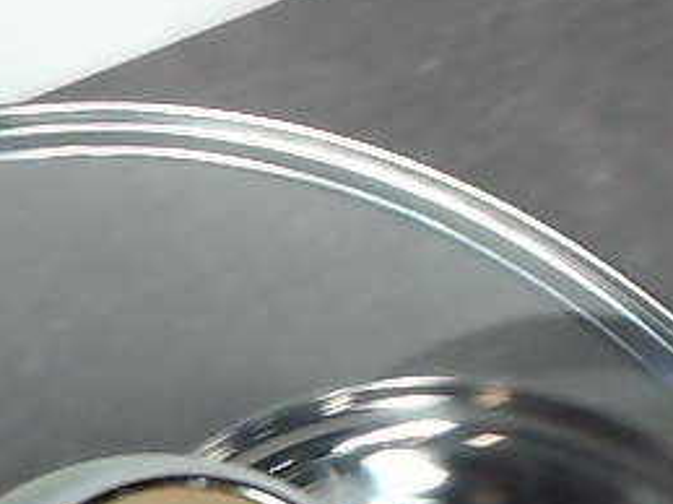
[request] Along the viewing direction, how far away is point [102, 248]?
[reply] roughly 19.0 cm
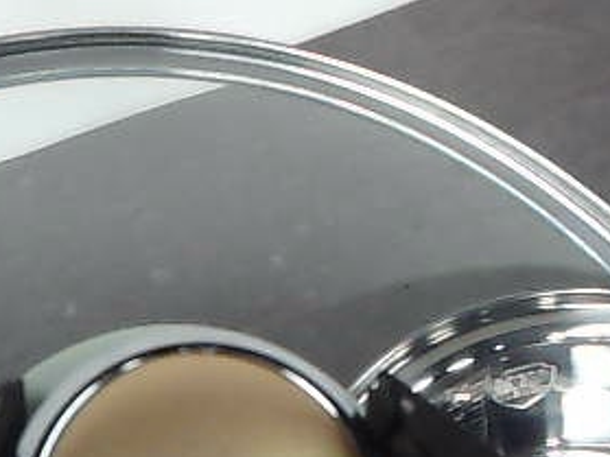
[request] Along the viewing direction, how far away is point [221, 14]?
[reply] roughly 80.5 cm
